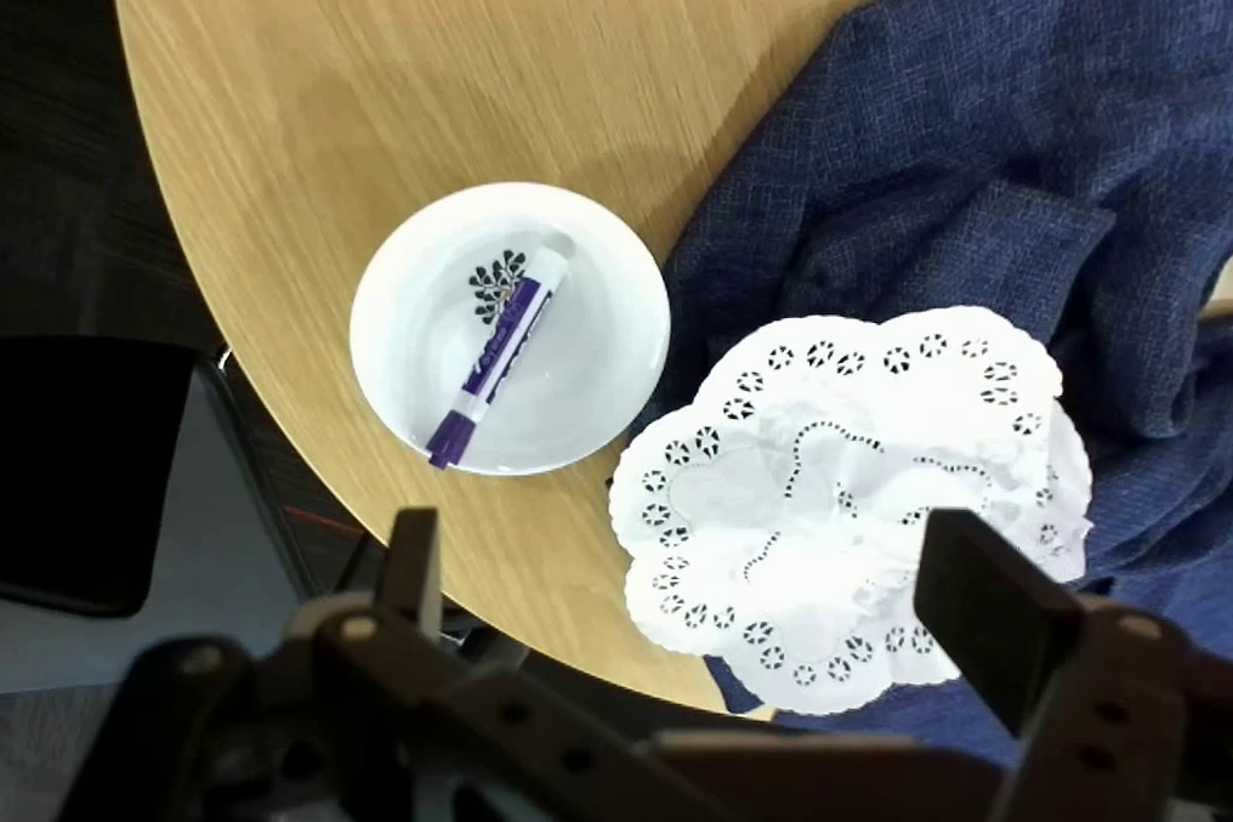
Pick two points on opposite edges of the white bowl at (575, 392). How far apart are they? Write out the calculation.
True span ≈ 14.9 cm
Edges: (351, 329), (668, 329)
Span in the image = 668 - 351 = 317 px
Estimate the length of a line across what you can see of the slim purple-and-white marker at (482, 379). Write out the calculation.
True span ≈ 11.8 cm
Edges: (433, 464), (556, 252)
Span in the image = sqrt((556 - 433)^2 + (464 - 252)^2) = 245 px
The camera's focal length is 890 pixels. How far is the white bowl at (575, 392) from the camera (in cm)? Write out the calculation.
Distance = focal length * true span / span in the image = 890 * 14.9 / 317 = 41.8 cm
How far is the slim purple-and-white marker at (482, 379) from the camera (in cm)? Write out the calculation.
Distance = focal length * true span / span in the image = 890 * 11.8 / 245 = 42.9 cm
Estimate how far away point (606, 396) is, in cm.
45.0
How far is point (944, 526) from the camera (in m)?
0.151
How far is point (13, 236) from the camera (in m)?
1.174
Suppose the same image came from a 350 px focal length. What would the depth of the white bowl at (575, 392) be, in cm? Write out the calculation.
Distance = focal length * true span / span in the image = 350 * 14.9 / 317 = 16.5 cm
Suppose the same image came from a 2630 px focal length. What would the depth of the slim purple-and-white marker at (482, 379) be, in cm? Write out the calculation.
Distance = focal length * true span / span in the image = 2630 * 11.8 / 245 = 126.7 cm
